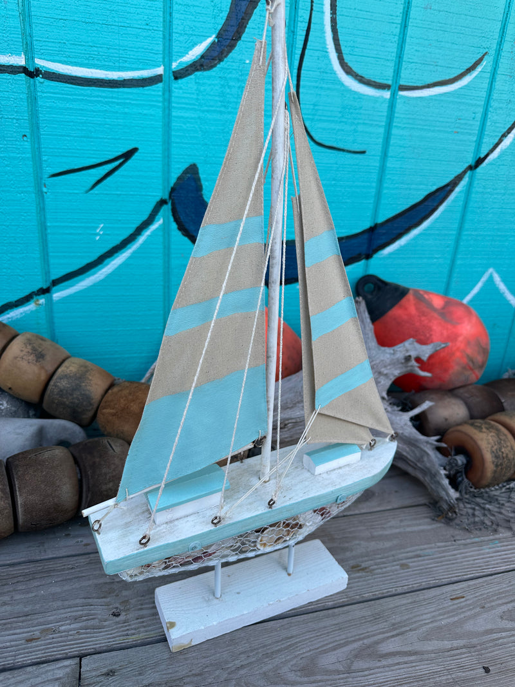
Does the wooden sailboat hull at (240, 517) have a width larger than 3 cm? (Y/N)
Y
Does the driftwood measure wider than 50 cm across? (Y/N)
N
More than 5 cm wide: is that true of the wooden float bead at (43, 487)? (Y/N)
Y
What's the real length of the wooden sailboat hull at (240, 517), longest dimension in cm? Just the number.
33.0
